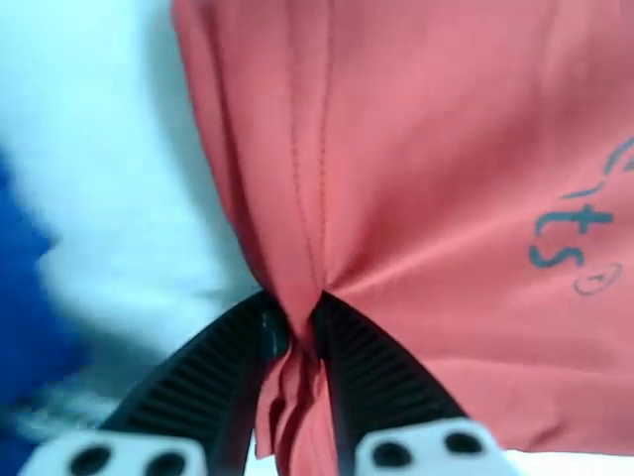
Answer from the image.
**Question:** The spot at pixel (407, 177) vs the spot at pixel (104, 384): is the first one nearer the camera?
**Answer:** Yes

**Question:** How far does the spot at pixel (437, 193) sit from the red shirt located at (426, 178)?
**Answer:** Estimated: 0.006 m.

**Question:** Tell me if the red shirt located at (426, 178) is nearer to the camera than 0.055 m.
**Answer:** No

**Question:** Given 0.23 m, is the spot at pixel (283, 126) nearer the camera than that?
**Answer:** Yes

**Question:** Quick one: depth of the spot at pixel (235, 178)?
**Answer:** It's about 0.119 m away.

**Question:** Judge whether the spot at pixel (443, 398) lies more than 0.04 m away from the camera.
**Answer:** Yes

